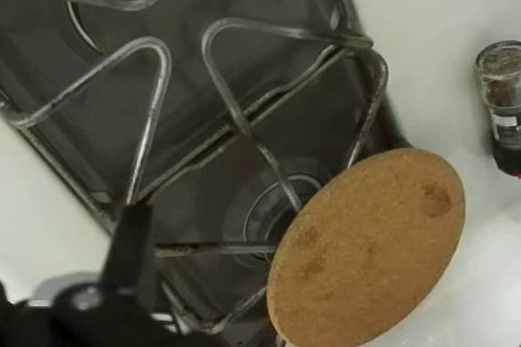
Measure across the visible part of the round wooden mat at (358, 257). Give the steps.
True size ~ 17.8 cm
Edge pixels: (280, 336), (450, 166)
Size in the image = sqrt((450 - 280)**2 + (336 - 166)**2) = 240 px
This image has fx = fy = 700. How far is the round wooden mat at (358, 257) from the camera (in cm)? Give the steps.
Depth = focal length * true size / size in the image = 700 * 17.8 / 240 = 51.9 cm
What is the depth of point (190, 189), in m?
0.483
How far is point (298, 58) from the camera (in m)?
0.470
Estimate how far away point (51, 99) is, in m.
0.413
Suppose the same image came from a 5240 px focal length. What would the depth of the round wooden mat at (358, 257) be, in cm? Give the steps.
Depth = focal length * true size / size in the image = 5240 * 17.8 / 240 = 388.6 cm
